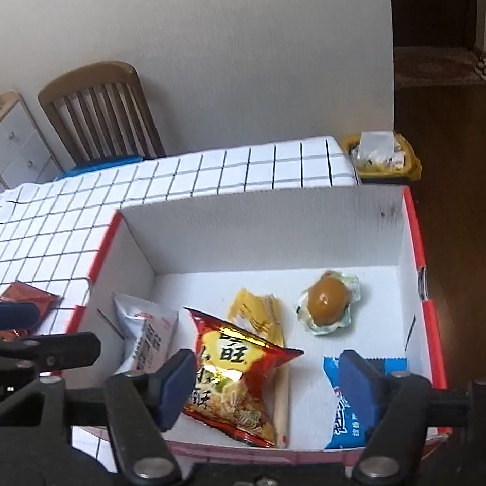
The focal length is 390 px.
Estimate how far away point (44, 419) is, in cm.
6.6
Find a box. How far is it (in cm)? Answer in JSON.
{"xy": [186, 253], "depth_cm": 39.9}
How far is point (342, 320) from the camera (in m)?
0.346
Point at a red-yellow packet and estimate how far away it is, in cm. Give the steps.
Location: (235, 362)
Endpoints: (213, 427), (246, 331)
Size in the image = sqrt((246 - 213)^2 + (427 - 331)^2) = 102 px
Physical size ≈ 8.1 cm
Distance from the camera = focal length * physical size / size in the image = 390 * 8.1 / 102 = 31.0 cm
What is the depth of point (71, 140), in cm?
121.5
